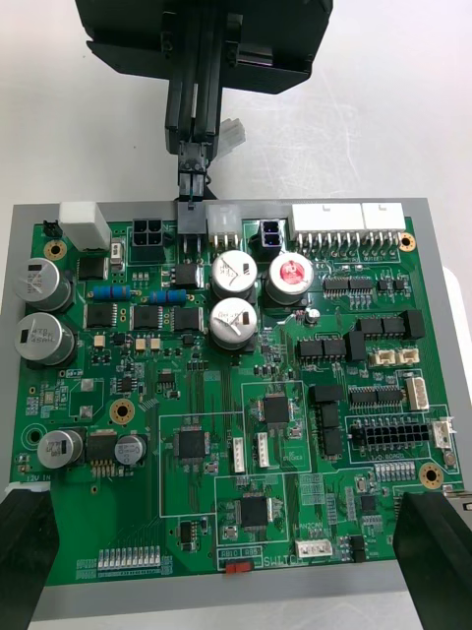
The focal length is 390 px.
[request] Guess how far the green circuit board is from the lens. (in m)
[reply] 0.146 m
